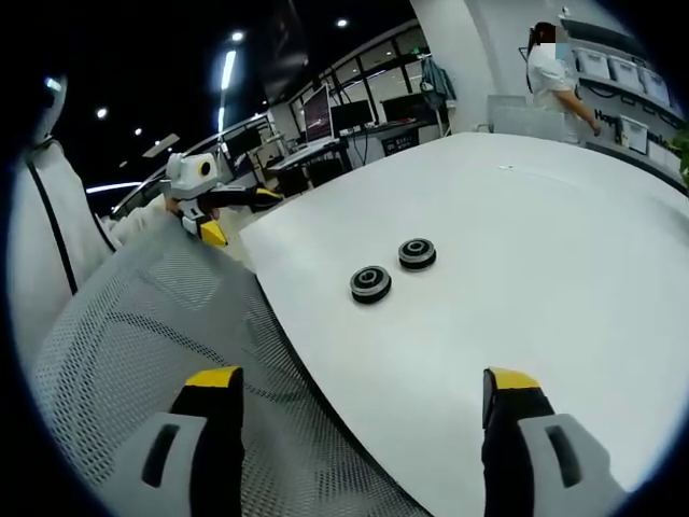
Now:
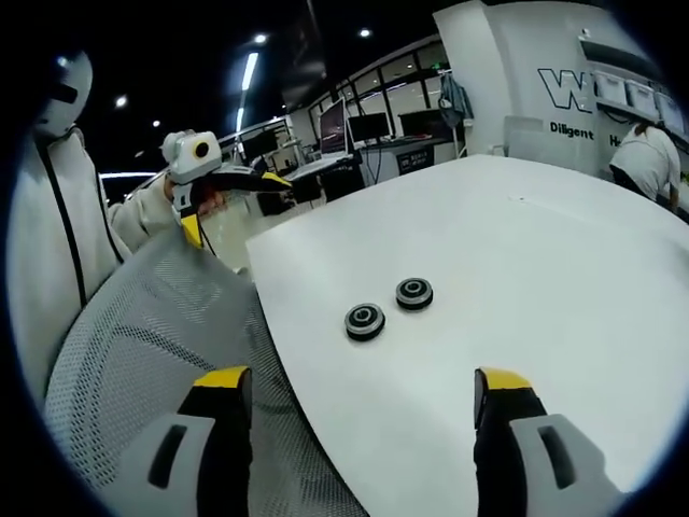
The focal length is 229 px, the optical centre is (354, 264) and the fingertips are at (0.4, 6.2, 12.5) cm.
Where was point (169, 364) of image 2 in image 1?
[167, 349]
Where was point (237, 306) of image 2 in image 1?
[238, 294]
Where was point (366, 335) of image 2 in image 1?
[372, 297]
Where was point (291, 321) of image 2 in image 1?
[292, 295]
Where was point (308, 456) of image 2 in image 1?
[322, 441]
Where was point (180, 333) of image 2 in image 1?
[177, 319]
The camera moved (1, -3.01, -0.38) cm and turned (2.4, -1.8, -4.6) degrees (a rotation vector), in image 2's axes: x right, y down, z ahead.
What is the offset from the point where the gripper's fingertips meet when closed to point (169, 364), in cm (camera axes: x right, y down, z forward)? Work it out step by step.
In image 1: (167, 349)
Lens distortion: too large to triangulate
Estimated depth ≈ 13.9 cm
Right of the camera ≈ -16.6 cm
Down from the camera ≈ 8.9 cm
From the fingertips = (right, down, depth) - fingertips = (-16.6, 8.9, 13.9) - (0.4, 6.2, 12.5) = (-17.0, 2.7, 1.4) cm
Would closing now pinch that exact spot? no
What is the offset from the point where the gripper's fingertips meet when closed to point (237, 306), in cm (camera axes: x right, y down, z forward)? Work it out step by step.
In image 1: (238, 294)
Lens distortion: too large to triangulate
Estimated depth ≈ 31.0 cm
Right of the camera ≈ -17.8 cm
Down from the camera ≈ 6.3 cm
From the fingertips = (right, down, depth) - fingertips = (-17.8, 6.3, 31.0) - (0.4, 6.2, 12.5) = (-18.2, 0.1, 18.5) cm
Would closing now pinch that exact spot? no
